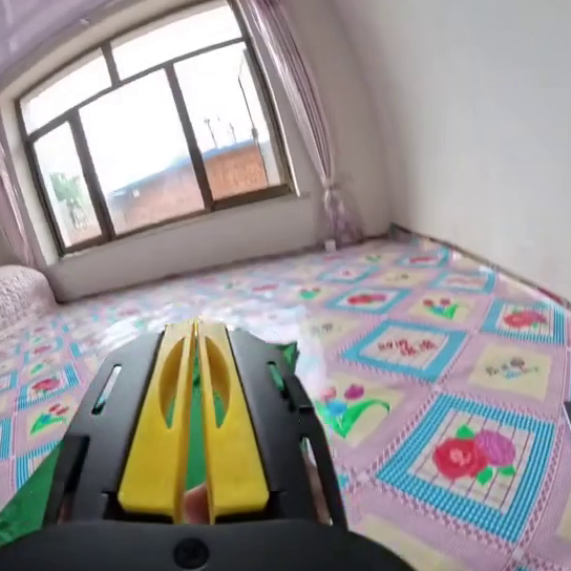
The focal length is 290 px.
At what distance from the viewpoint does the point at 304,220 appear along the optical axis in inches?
87.02

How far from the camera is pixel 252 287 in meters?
1.625

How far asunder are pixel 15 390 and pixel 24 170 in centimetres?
217.5

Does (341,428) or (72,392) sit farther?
(72,392)

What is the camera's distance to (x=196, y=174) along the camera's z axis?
2.169 metres

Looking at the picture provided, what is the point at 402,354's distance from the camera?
842mm

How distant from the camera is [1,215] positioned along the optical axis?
5.444 feet

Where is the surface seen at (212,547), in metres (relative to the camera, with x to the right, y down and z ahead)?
(-0.010, 0.046, 0.038)

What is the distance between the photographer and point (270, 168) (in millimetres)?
2262

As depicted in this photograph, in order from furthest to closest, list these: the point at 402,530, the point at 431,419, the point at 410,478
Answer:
the point at 431,419
the point at 410,478
the point at 402,530

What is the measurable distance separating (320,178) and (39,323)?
7.452ft

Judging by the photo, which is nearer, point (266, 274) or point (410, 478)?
point (410, 478)

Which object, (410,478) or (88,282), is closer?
(410,478)

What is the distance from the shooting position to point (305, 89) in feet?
5.960

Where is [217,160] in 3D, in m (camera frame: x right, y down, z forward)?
(-0.479, -0.993, 2.184)

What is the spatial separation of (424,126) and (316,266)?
110.4cm

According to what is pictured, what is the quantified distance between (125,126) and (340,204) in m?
1.781

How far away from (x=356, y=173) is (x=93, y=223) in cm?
217.8

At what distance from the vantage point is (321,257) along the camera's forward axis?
201.8cm

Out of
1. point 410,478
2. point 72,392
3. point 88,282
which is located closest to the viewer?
point 410,478

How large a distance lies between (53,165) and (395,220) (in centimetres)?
290.5

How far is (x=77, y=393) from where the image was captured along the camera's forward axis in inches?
30.54

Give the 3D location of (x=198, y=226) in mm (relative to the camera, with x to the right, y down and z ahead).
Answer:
(-624, -453, 2113)
